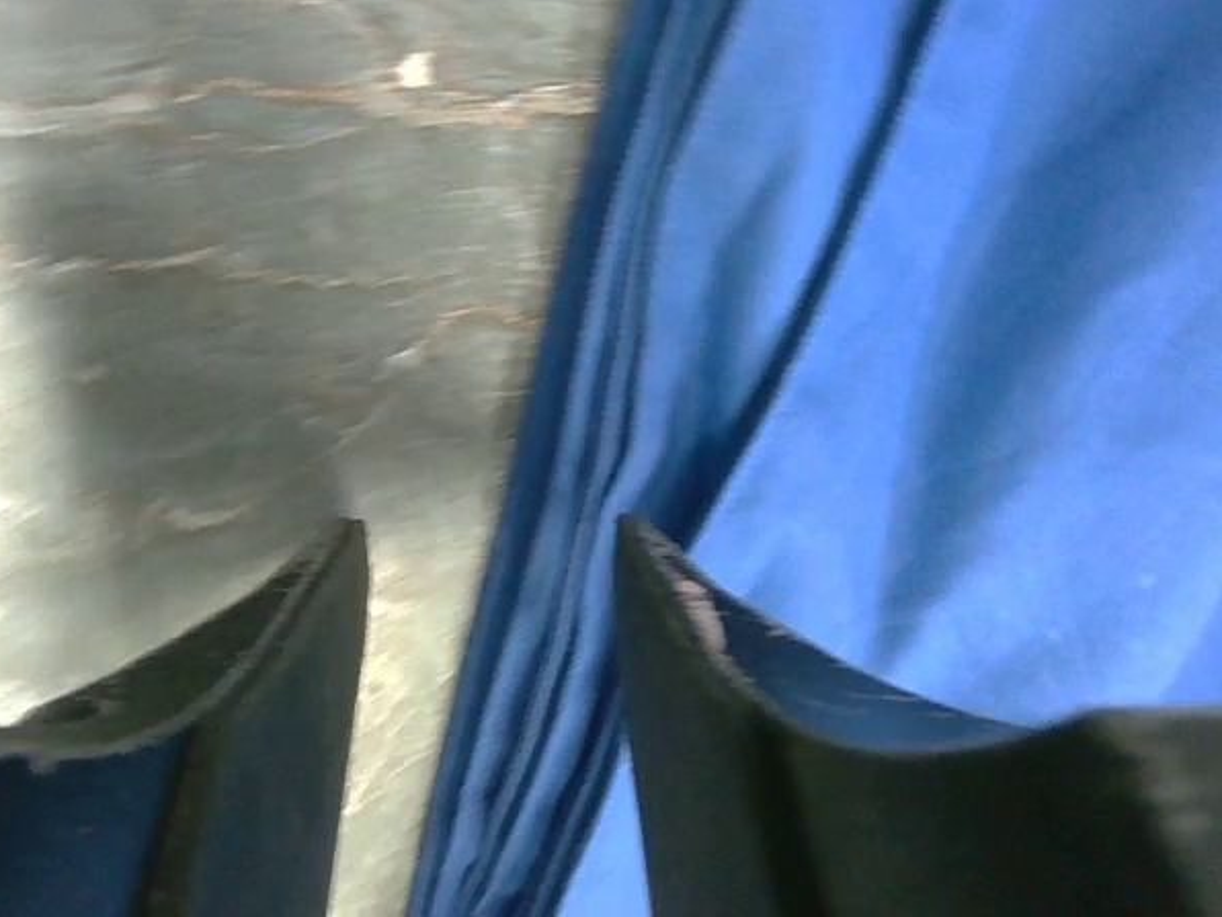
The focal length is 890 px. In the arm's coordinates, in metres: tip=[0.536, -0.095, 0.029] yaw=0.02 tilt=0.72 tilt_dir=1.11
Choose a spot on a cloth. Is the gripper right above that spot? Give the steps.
Cloth: pixel (948, 347)
Where the gripper would land: (462, 513)
Gap right in the picture ≈ 0.087 m
Gap up in the picture ≈ 0.028 m
Picture right, in the arm's axes = (cos(yaw), sin(yaw)) = (cos(0.02), sin(0.02)) = (1.000, 0.020)
Picture up, in the arm's axes = (-sin(yaw), cos(yaw)) = (-0.020, 1.000)
Move = gap right · picture right + gap up · picture up = 0.087 · (1.000, 0.020) + 0.028 · (-0.020, 1.000) = (0.086, 0.030) m
Goal = tip + move = (0.536, -0.095) + (0.086, 0.030) = (0.622, -0.065) m
Length of the move = √(0.086² + 0.030²) = 0.091 m
Lined up (within 0.02 m)? 0.091 ≥ 0.02, so no
